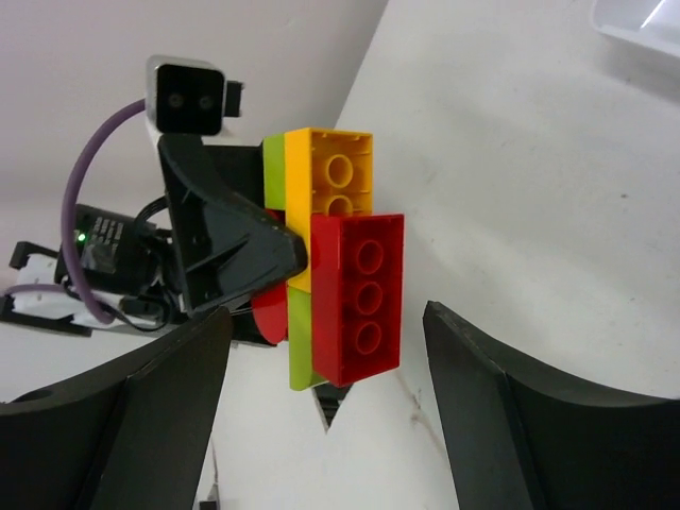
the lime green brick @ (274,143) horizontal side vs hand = left
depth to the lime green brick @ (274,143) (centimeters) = 17.6
